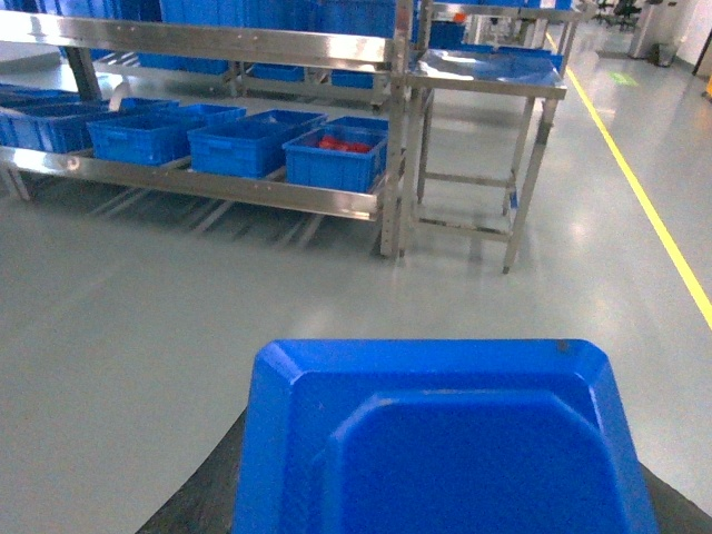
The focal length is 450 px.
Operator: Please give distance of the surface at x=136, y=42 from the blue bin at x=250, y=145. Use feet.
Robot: 1.7ft
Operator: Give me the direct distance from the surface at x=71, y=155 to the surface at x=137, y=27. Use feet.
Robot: 2.4ft
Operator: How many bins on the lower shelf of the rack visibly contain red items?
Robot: One
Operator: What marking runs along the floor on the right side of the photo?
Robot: A yellow line
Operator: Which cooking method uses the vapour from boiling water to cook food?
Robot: Steaming
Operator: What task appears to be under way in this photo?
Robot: Possibly handling or moving bins
